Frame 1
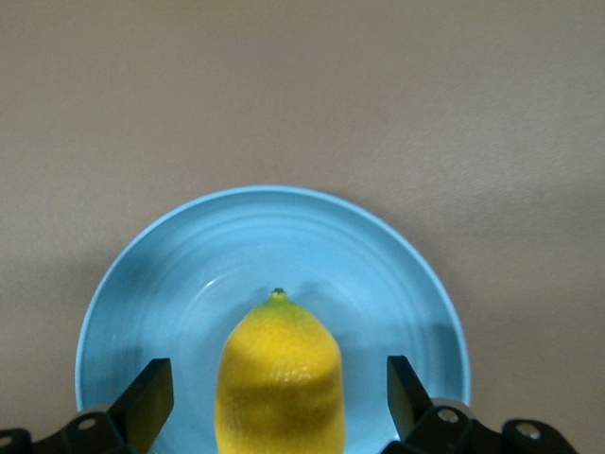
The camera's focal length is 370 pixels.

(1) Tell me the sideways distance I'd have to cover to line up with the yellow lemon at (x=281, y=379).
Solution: Right by 1 mm.
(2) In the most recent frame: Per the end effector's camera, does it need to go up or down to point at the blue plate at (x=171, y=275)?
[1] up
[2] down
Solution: [1]
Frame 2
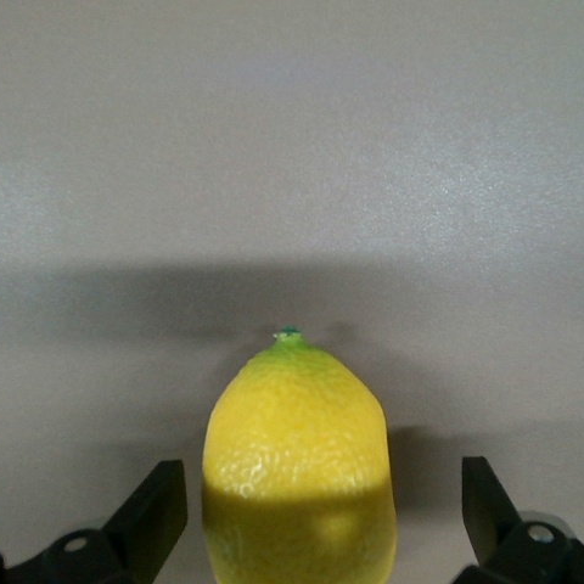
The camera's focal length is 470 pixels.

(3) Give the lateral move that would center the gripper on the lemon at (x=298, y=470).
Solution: Left by 5 mm.
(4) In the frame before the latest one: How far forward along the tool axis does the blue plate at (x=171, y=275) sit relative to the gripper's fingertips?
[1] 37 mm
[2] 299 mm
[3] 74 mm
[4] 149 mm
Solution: [1]
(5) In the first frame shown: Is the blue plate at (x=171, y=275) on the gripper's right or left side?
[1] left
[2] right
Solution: [1]
